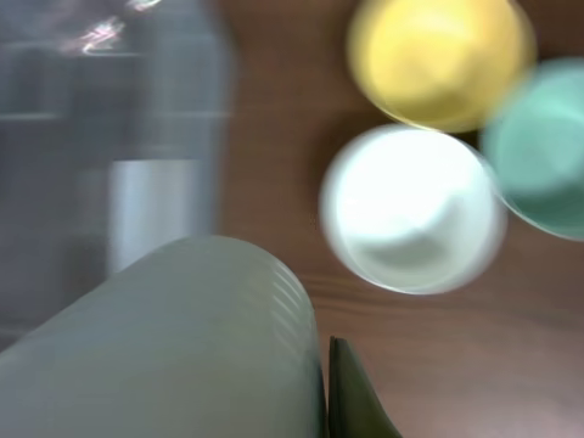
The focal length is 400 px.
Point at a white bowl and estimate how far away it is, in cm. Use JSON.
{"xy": [411, 206], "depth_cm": 32.1}
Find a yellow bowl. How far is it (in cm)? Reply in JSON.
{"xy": [442, 52], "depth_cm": 32.5}
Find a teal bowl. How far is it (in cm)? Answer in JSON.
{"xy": [582, 147], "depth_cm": 30.5}
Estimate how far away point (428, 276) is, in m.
0.28
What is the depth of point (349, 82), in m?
0.34
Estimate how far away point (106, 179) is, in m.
0.36
